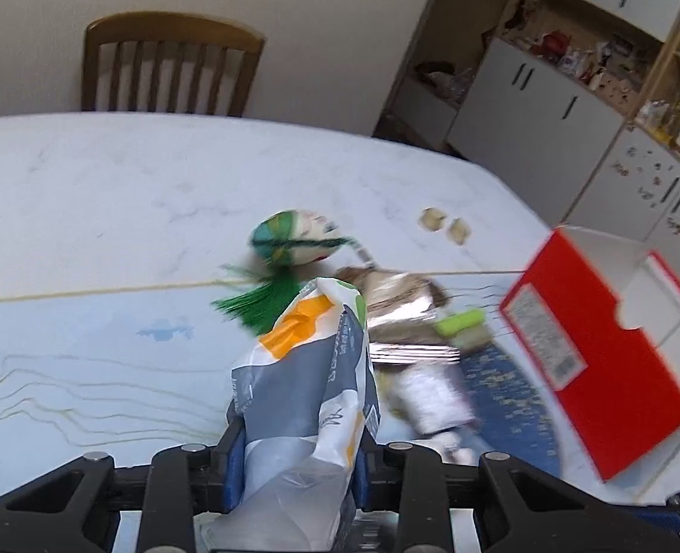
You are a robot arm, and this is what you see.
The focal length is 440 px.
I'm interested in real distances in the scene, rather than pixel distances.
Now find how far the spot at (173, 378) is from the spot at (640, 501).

42.1 cm

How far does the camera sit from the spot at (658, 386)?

27.7 cm

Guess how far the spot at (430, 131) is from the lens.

291.3 cm

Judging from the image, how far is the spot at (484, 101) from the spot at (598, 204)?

97.0 cm

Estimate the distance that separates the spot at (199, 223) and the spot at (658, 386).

40.5 cm

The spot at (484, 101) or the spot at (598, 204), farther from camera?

the spot at (484, 101)

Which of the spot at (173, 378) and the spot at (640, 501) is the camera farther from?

the spot at (640, 501)

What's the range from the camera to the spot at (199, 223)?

37.1 cm

